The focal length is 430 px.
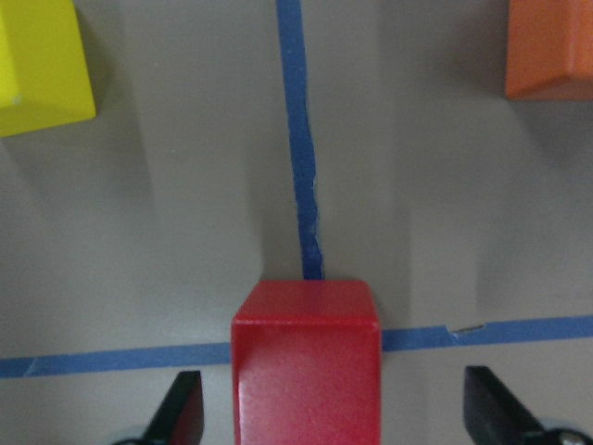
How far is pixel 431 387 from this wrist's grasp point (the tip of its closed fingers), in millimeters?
57

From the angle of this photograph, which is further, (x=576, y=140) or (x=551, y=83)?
(x=576, y=140)

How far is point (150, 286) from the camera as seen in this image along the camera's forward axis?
0.636ft

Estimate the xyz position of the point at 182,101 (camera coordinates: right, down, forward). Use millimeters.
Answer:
(-49, -51, 181)

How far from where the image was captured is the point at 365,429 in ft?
0.465

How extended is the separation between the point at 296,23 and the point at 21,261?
16.2 centimetres

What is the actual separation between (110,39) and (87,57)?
0.50 inches

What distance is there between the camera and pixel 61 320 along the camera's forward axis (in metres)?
0.200

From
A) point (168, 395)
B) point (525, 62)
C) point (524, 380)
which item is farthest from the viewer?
point (524, 380)

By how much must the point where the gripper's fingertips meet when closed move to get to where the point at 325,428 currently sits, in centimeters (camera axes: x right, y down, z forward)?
(-0.3, 1.1, -1.7)

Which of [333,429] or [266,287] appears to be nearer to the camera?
[333,429]

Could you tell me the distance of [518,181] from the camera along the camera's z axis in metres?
0.175

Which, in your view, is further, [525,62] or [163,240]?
[163,240]

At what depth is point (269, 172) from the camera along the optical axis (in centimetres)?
18.2

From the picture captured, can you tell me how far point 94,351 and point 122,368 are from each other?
1.6 centimetres

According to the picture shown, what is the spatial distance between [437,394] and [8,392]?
203 mm

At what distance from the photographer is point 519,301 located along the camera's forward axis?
0.595ft

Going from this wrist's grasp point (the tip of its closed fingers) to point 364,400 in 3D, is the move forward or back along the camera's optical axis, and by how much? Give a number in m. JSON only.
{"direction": "back", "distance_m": 0.020}

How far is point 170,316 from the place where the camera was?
19.5 cm

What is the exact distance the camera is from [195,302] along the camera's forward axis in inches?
7.60

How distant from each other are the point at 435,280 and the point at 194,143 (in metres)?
0.118

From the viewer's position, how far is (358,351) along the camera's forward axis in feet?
0.456

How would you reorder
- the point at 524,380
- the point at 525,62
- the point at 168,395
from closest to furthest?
1. the point at 168,395
2. the point at 525,62
3. the point at 524,380

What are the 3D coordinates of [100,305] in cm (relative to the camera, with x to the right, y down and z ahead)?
(-9.0, 3.8, 19.7)

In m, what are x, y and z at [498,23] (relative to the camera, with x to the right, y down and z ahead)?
(0.078, -0.078, 0.167)

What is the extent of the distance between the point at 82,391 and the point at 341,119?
0.569 ft

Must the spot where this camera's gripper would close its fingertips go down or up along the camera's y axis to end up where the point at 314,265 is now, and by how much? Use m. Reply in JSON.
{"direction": "up", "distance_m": 0.039}
